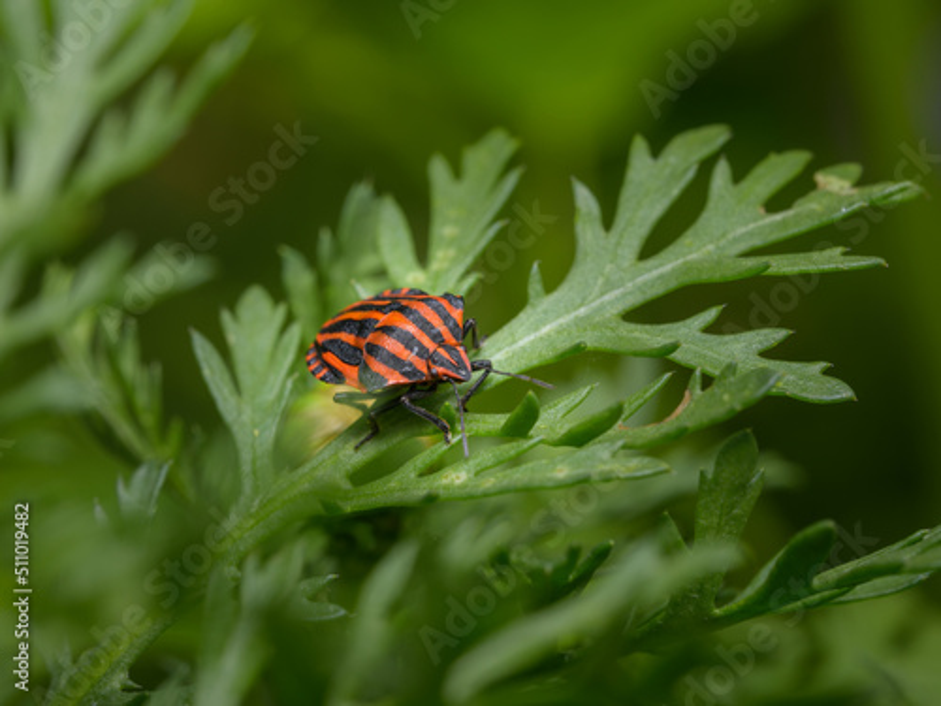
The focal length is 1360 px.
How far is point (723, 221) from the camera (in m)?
0.077
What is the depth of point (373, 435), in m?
0.073
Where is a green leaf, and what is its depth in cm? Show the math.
Pixel: (685, 264)
Opposite edges: (486, 347), (911, 185)
Size in the image = sqrt((911 - 486)^2 + (347 - 185)^2) = 455 px
Actual size ≈ 2.6 cm
Distance = focal length * actual size / size in the image = 1360 * 2.6 / 455 = 7.8 cm
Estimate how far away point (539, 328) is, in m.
0.077
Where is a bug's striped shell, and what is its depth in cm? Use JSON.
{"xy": [392, 341], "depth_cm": 7.6}
